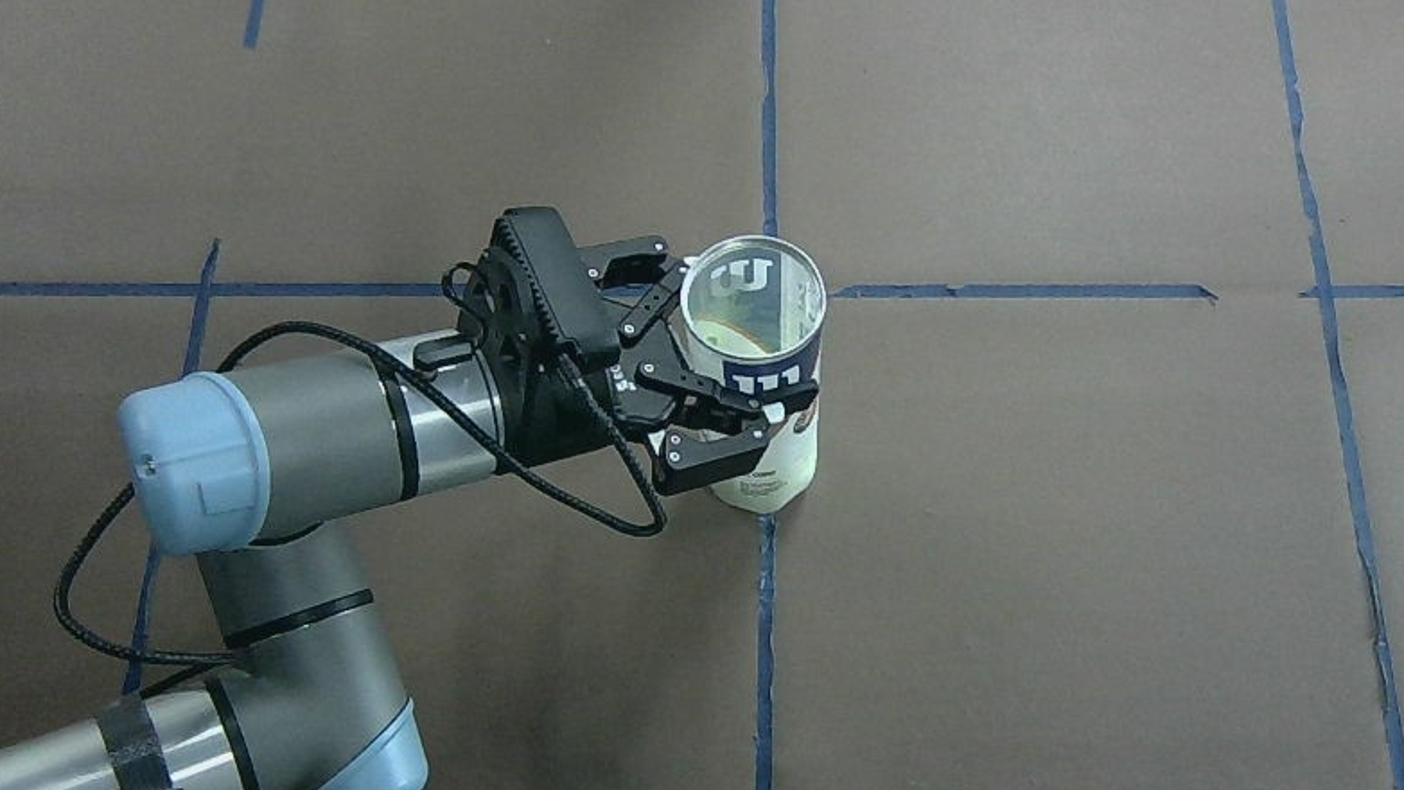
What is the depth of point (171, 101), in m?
0.94
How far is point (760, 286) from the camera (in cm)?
71.6
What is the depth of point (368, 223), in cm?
91.3
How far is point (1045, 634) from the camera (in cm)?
81.5
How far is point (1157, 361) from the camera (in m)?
0.89
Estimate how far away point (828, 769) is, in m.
0.78
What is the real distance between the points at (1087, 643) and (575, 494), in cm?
35.2
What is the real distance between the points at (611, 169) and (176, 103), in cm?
33.3
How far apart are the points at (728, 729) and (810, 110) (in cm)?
46.2
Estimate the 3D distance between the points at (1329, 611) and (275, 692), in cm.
63.7
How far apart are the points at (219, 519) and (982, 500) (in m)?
0.49
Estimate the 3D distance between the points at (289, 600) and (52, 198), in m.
0.49
